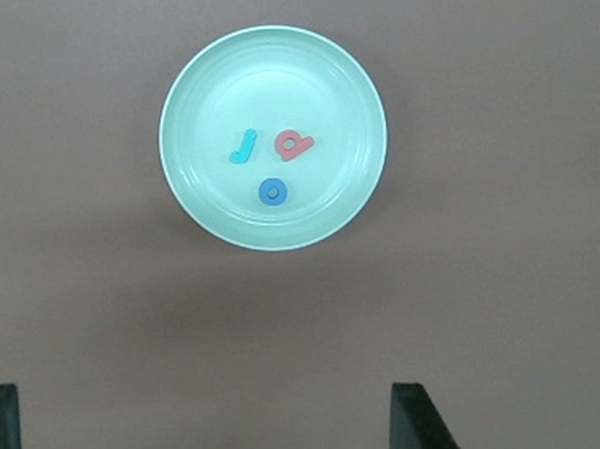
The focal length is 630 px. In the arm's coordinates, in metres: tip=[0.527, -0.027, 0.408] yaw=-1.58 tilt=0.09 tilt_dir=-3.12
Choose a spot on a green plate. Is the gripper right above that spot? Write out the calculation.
Green plate: at (268, 88)
Spot straight below the gripper: (233, 146)
Gap right in the image ~ 0.033 m
Gap up in the image ~ 0.051 m
Image right, in the arm's axes = (cos(yaw), sin(yaw)) = (cos(-1.58), sin(-1.58)) = (-0.009, -1.000)
Image up, in the arm's axes = (-sin(yaw), cos(yaw)) = (1.000, -0.009)
Move = gap right * image right + gap up * image up = 0.033 * (-0.009, -1.000) + 0.051 * (1.000, -0.009) = (0.051, -0.033) m
Target = tip + move = (0.527, -0.027) + (0.051, -0.033) = (0.578, -0.060) m
Distance to move = sqrt(0.051**2 + (-0.033)**2) = 0.061 m
Lined up (within 0.02 m)? 0.061 >= 0.02, so no
